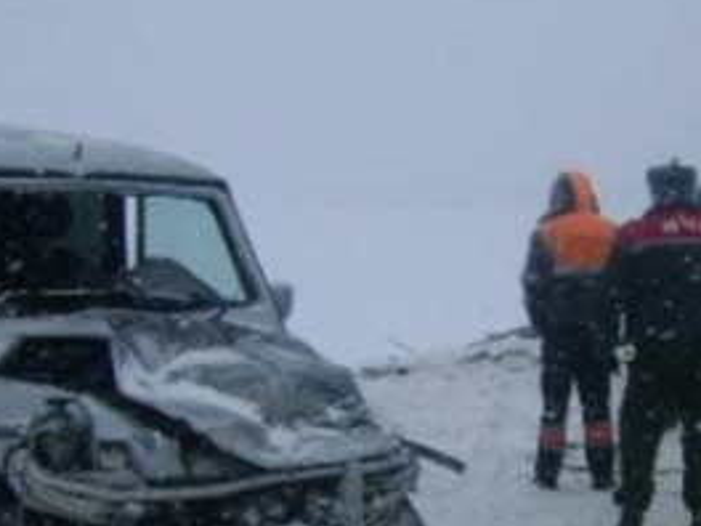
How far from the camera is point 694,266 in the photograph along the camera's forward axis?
8052mm

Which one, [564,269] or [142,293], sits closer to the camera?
[142,293]

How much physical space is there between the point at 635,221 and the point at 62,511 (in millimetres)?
3348

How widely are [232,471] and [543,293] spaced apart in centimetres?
360

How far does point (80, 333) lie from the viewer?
22.8 ft

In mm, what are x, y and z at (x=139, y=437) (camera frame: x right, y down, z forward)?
(-763, 629, 6400)

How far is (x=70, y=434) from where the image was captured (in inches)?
247

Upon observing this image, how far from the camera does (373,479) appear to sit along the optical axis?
6.69 meters

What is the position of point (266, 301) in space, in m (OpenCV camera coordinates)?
(-0.37, 0.17, 7.95)

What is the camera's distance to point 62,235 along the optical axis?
7.56 meters

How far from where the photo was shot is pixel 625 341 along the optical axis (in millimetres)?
8273

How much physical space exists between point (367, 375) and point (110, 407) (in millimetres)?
9182

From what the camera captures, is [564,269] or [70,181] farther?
[564,269]

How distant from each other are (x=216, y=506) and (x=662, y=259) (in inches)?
107

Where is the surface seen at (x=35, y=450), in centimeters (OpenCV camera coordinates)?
(-111, 66, 626)

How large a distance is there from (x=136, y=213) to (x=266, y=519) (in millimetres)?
1970

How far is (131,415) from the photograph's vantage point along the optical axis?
21.3 feet

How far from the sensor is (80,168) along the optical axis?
7.50 m

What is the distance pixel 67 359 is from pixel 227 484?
1.00m

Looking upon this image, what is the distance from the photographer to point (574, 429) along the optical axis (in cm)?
1228
